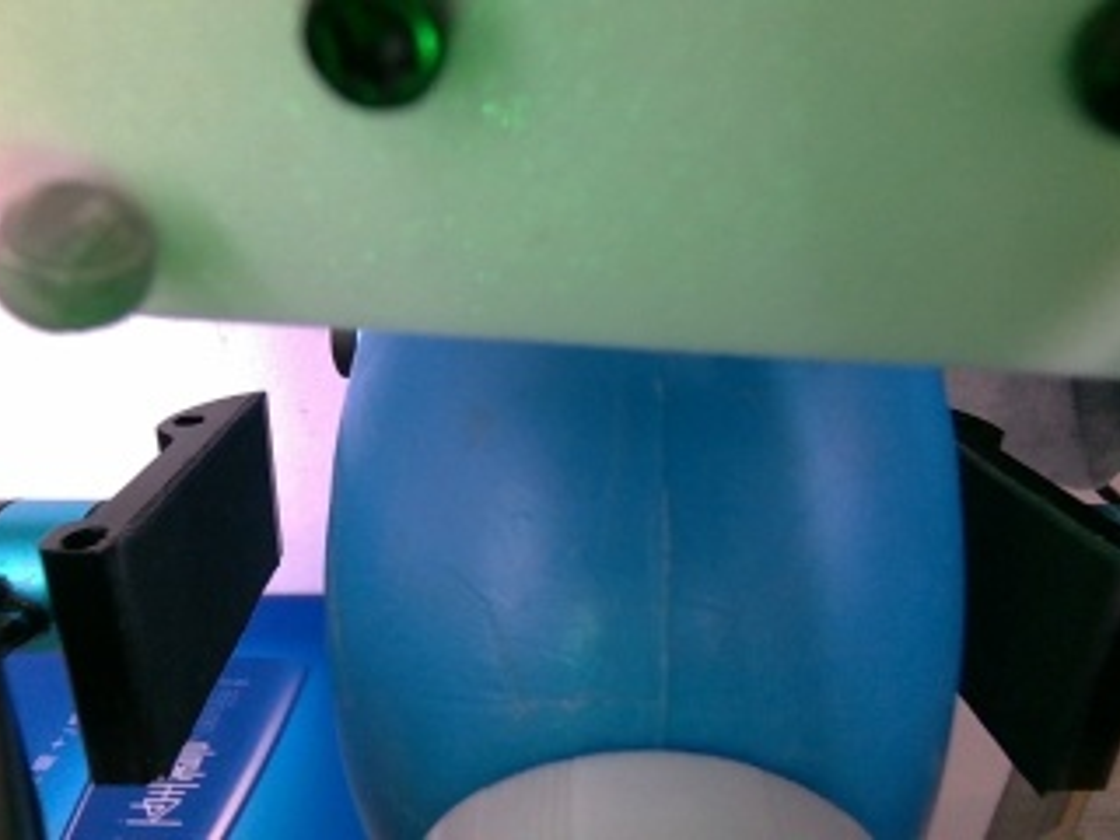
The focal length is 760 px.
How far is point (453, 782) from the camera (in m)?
0.061
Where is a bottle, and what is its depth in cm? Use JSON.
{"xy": [649, 596], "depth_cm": 6.0}
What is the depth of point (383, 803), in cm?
6.5
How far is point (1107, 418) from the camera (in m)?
0.358
